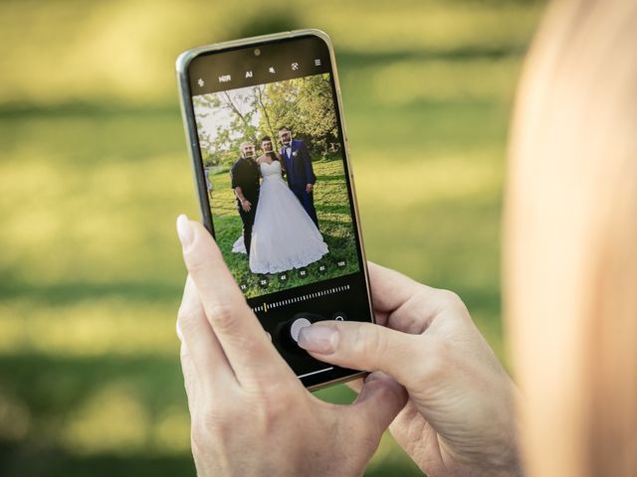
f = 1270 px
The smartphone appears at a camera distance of 0.56 m.
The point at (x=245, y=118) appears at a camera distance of 0.56 m.
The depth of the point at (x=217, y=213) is 0.55 m.
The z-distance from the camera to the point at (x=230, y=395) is 0.50 m.
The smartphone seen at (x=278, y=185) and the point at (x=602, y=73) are 0.24 m apart.
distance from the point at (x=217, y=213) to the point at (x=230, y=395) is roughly 0.09 m
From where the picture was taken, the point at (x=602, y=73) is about 0.34 m away.
